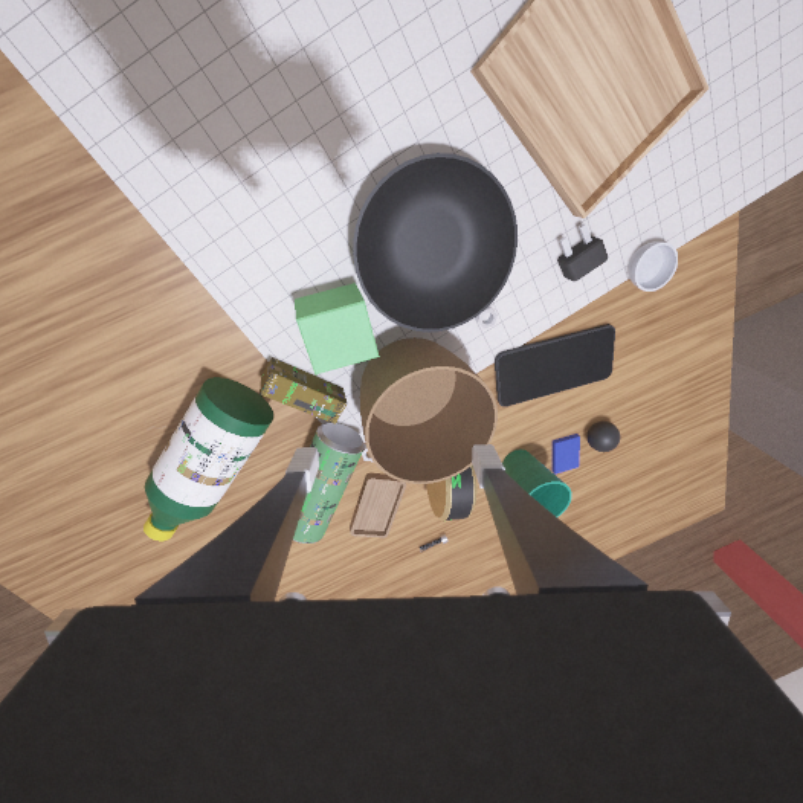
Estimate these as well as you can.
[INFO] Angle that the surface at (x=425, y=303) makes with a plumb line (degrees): 51 deg
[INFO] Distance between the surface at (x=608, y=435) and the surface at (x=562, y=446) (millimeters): 57 mm
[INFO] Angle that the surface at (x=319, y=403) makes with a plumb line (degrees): 89 deg
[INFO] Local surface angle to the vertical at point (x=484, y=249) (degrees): 52 deg
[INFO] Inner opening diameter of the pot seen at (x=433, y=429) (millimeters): 121 mm
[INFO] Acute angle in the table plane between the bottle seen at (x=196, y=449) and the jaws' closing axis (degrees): 53 deg
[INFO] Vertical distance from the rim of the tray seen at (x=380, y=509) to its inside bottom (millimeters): 8 mm
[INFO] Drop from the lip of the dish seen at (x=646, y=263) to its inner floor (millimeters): 15 mm
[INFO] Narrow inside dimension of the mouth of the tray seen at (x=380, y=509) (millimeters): 43 mm
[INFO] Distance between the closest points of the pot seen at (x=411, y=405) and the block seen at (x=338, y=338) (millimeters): 13 mm
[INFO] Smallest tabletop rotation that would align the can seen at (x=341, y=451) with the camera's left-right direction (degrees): 66 deg
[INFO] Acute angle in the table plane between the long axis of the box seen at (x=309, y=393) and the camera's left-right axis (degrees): 32 deg
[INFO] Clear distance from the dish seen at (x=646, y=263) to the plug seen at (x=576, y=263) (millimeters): 39 mm
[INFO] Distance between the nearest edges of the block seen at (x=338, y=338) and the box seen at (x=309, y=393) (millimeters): 23 mm
